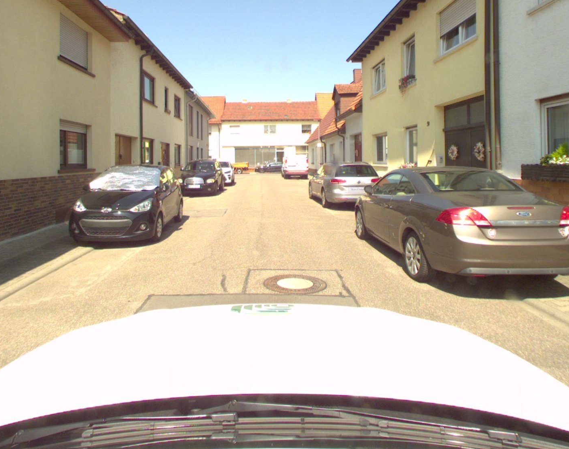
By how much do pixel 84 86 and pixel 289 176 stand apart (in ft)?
70.2

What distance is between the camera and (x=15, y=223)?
7628 millimetres

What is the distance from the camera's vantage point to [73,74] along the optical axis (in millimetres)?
9548

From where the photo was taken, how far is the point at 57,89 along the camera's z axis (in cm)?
880

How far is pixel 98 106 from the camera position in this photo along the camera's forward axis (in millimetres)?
11215

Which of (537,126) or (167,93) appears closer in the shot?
(537,126)

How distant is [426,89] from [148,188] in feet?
26.9

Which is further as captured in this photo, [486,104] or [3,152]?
[486,104]

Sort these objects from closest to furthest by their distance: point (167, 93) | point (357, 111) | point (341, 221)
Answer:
point (341, 221) → point (357, 111) → point (167, 93)

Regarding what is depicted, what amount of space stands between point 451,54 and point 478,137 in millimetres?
2209

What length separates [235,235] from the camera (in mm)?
7993

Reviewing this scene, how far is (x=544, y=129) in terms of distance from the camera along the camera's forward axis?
7018 mm

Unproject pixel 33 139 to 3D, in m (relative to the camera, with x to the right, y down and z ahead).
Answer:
(-5.49, -1.80, 7.99)

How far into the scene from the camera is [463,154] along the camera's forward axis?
10115mm

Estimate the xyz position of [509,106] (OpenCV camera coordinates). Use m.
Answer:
(4.34, -2.27, 7.63)

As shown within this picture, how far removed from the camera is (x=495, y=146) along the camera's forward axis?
317 inches

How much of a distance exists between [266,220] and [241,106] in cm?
4335

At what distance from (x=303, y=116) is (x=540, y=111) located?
140ft

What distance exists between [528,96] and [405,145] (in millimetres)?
6303

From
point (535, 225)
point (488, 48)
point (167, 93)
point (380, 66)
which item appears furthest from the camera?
point (167, 93)

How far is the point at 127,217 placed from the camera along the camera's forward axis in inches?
278

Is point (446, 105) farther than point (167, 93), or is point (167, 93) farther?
point (167, 93)

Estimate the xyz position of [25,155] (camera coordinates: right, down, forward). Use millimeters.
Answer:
(-5476, -1402, 7755)
